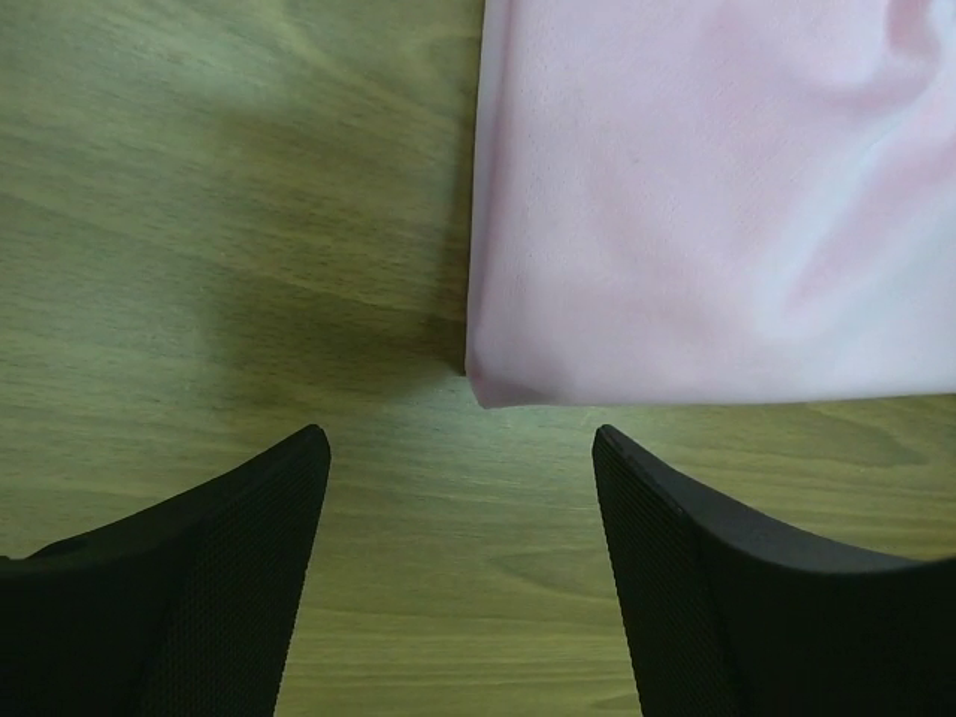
<question>how much further forward from fingertips to the pink cloth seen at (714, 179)
Answer in centimetres. Answer in JSON.</question>
<answer>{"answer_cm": 5.5}</answer>
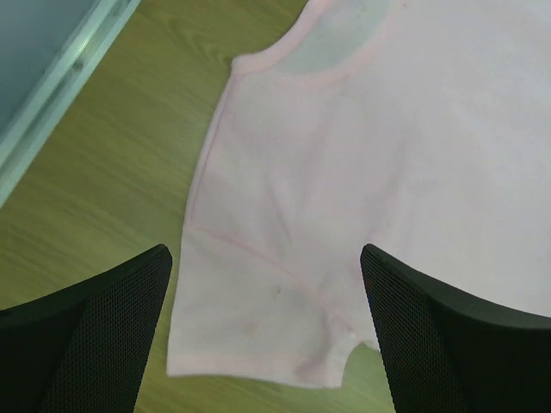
<question>how much further forward from fingertips to the pink t-shirt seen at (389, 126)
Answer in centimetres. Answer in JSON.</question>
<answer>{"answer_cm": 15.8}</answer>
